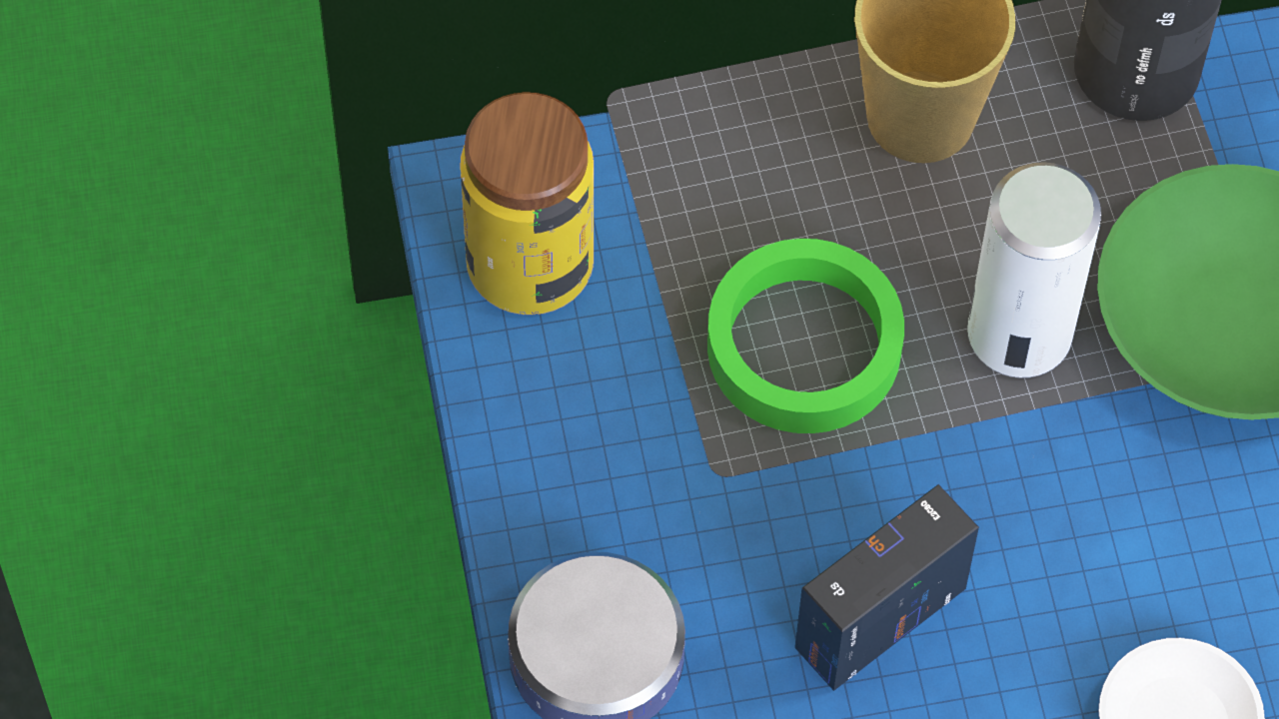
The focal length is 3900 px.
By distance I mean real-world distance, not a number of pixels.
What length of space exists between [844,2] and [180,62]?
0.589 m

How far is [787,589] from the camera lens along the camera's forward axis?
191.5 cm

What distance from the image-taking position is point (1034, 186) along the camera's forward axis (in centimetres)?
186.5

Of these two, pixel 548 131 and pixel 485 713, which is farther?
pixel 485 713

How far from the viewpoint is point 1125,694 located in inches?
74.18

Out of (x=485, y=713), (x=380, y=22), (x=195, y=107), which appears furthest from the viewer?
(x=195, y=107)

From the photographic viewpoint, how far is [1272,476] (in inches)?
76.59

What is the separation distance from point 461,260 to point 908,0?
10.42 inches

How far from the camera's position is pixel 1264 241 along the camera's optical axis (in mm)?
1995

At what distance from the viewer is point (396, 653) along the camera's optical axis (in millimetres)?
2720

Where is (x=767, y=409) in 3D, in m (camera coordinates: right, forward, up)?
(0.064, 1.939, -0.025)

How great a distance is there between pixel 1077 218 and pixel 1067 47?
0.223 m

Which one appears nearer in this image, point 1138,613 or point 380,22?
point 1138,613

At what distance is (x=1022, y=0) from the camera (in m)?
2.638

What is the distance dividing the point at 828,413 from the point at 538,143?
201mm

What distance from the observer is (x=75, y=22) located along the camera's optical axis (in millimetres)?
2950

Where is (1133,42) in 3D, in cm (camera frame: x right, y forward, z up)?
(24.9, 196.6, 16.0)
